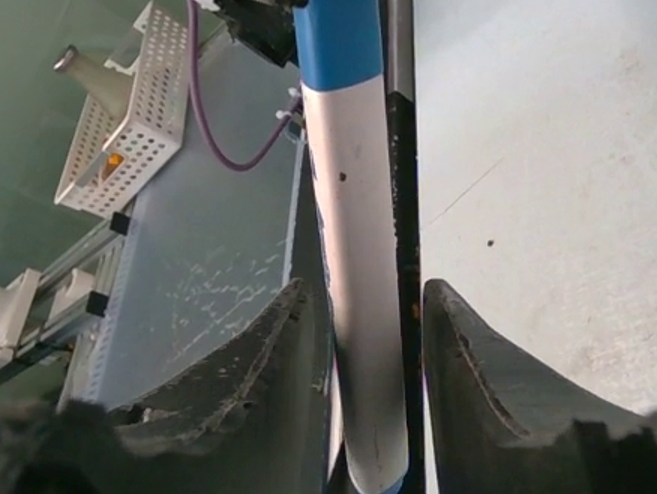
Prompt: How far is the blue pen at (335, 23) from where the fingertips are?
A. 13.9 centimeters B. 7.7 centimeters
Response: B

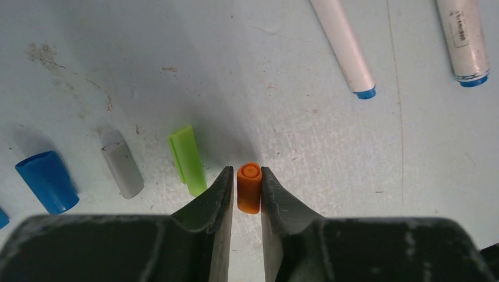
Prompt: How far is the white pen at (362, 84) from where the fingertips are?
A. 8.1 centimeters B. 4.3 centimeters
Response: A

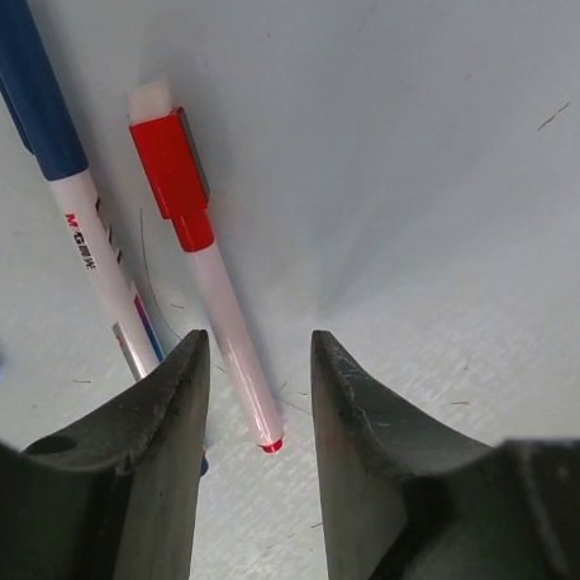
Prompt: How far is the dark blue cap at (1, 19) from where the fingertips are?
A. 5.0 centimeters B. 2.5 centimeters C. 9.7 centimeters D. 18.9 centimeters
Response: C

